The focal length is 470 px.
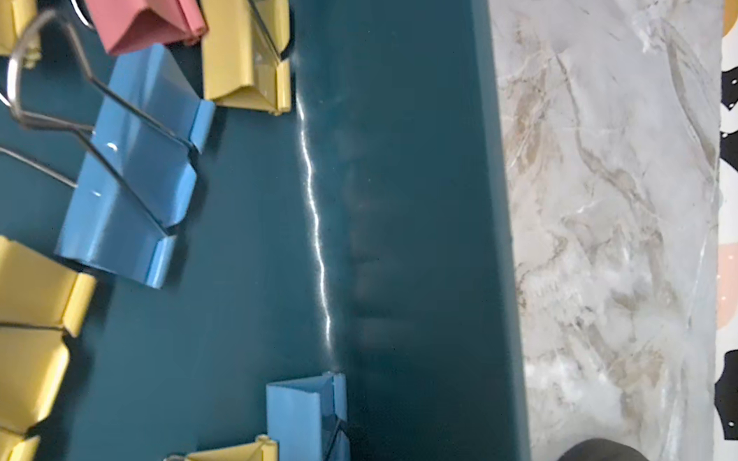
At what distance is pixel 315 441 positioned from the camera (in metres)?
0.129

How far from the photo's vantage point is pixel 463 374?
119 mm

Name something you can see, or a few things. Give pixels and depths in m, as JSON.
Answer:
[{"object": "blue clip", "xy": [307, 436], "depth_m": 0.129}]

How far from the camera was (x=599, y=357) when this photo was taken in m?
0.248

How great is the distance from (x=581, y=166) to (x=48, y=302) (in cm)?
23.7

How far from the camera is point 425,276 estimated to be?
12.6cm

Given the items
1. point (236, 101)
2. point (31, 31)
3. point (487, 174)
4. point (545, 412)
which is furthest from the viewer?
point (545, 412)

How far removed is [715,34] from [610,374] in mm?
231

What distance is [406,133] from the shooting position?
12.8 cm

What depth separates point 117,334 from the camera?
11.6cm

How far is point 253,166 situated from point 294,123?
2.0cm

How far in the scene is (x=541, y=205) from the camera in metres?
0.230

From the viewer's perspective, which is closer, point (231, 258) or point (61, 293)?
point (61, 293)

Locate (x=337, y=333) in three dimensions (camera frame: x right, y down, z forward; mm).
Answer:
(-11, 32, 152)

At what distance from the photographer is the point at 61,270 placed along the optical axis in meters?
0.100

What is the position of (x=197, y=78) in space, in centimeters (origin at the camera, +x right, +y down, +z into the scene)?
(-5.0, -4.1, 13.6)

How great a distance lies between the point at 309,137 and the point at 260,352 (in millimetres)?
66

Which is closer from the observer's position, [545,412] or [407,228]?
[407,228]
